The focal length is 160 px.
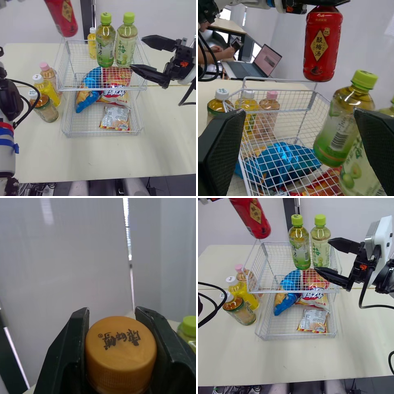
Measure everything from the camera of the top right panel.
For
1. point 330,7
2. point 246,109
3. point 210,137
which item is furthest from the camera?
point 246,109

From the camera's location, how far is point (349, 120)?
217 mm

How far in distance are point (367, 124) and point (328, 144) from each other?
162 mm

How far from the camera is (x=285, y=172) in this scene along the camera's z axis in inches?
11.10

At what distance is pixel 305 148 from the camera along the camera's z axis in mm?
326

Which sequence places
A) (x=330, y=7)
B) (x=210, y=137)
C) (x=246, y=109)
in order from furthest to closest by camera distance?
(x=246, y=109) → (x=330, y=7) → (x=210, y=137)

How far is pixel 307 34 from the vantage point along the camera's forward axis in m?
0.219

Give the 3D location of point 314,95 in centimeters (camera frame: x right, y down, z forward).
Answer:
(4.2, -0.6, 36.5)

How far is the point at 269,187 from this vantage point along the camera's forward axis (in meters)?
0.282

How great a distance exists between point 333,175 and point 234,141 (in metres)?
0.264

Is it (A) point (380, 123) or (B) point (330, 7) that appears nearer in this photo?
(A) point (380, 123)

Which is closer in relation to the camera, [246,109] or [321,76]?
[321,76]

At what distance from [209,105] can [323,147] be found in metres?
0.258

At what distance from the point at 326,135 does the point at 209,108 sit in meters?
0.255

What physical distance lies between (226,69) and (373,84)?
1.106 metres

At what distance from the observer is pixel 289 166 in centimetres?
28.8

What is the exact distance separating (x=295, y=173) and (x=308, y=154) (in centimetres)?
4.7

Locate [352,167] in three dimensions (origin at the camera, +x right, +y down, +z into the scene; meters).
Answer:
(0.072, 0.088, 0.205)

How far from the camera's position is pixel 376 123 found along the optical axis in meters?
0.081

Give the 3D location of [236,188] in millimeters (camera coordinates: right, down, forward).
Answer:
(-118, 179, 306)

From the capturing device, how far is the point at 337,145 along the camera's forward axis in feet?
0.769

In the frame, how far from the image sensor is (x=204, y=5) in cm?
24.2

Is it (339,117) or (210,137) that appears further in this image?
(339,117)
